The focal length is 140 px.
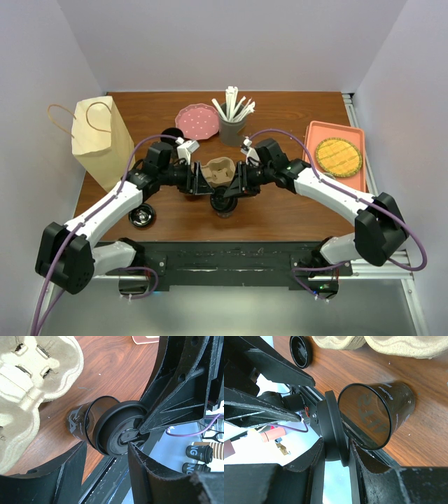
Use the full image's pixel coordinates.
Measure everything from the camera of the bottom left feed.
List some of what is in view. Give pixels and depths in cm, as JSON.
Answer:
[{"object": "lid", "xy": [120, 432], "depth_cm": 16.8}]

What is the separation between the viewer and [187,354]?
127 mm

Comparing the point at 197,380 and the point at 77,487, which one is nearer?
the point at 77,487

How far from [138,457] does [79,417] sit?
13.6 cm

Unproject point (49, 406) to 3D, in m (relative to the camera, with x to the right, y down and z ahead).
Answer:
(-0.115, -0.027, 0.243)

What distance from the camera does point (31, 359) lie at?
0.194 meters

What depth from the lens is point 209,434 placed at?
0.944 meters

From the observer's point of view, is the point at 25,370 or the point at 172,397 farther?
the point at 25,370

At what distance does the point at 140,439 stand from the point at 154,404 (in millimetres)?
56

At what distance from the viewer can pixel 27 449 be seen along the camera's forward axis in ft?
0.722

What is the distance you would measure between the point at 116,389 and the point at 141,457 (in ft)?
0.930

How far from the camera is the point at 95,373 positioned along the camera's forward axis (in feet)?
1.016

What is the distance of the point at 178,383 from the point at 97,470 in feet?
0.863

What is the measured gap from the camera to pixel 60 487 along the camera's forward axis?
0.072m

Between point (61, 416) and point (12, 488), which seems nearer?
point (12, 488)

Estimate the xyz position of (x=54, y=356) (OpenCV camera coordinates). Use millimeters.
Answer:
(-94, -101, 212)

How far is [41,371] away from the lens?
203mm

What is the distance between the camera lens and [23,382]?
152 mm
